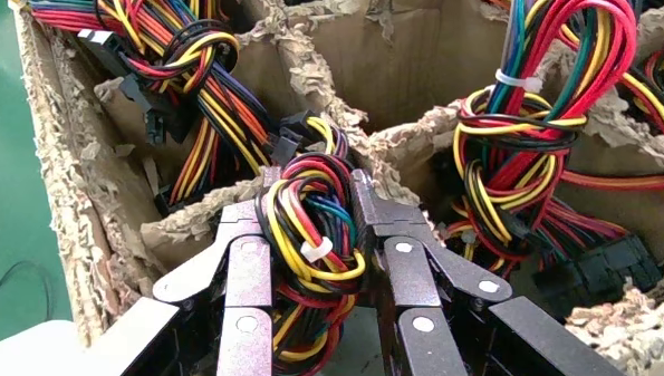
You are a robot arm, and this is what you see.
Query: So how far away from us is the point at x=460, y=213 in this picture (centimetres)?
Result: 20.3 centimetres
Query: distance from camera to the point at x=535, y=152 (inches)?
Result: 6.8 inches
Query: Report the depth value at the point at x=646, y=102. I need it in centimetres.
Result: 19.1 centimetres
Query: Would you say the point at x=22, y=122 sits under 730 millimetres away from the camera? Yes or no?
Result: no
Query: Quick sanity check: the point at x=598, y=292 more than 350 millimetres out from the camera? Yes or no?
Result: no
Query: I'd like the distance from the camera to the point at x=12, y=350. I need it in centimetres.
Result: 79.3 centimetres
